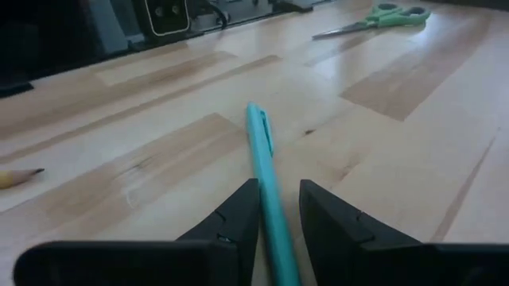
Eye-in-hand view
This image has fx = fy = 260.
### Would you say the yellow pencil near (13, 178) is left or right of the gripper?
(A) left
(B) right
A

